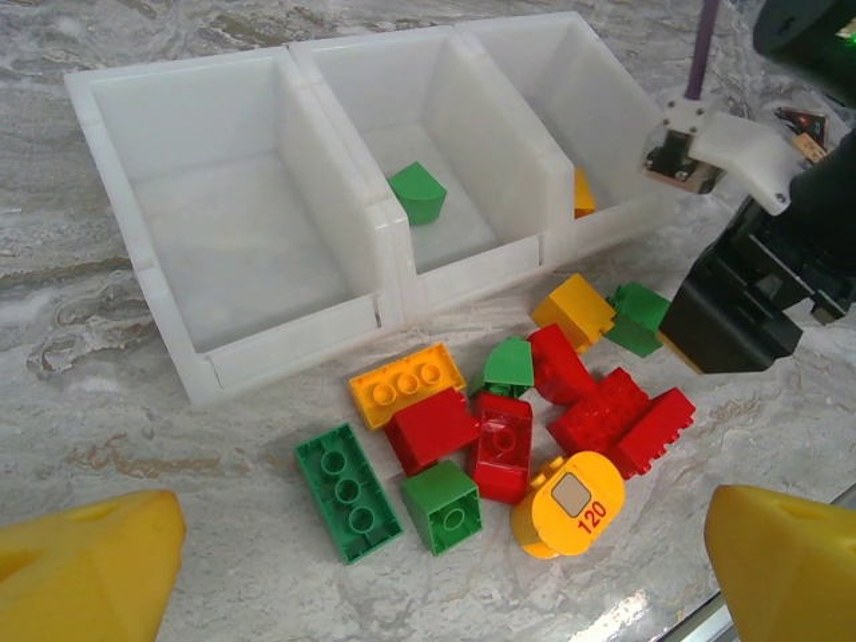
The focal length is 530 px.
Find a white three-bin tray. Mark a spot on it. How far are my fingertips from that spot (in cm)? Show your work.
Where the fingertips would meet: pixel (441, 519), depth ≈ 9.3 cm
White three-bin tray: pixel (288, 341), depth ≈ 27.1 cm
Forward = object depth - fingertip depth = 27.1 - 9.3 = 17.8 cm
Right of the fingertips ≈ -7.7 cm
Down from the fingertips ≈ -2.5 cm
Straight-line distance = sqrt(forward^2 + right^2 + down^2) = sqrt(17.8^2 + (-7.7)^2 + (-2.5)^2) = 19.6 cm
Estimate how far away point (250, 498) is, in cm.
27.2
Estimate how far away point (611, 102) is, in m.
0.404
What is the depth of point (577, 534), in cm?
27.4
